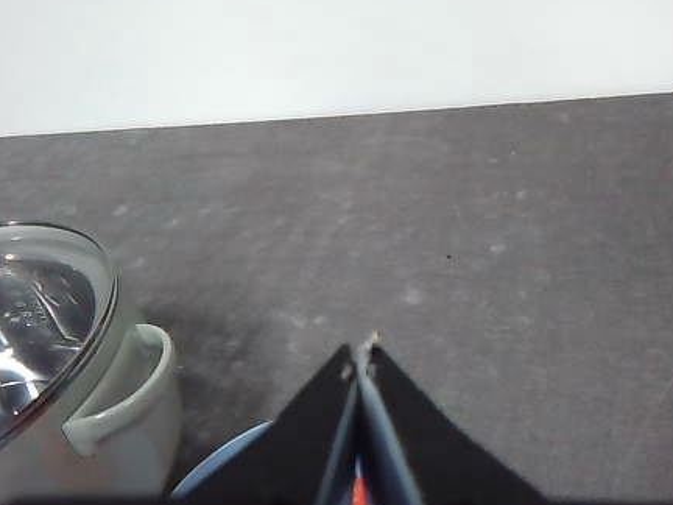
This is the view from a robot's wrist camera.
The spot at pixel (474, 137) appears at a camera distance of 73.7 centimetres.
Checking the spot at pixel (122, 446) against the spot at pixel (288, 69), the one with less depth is the spot at pixel (122, 446).
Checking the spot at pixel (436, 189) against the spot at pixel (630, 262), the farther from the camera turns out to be the spot at pixel (436, 189).
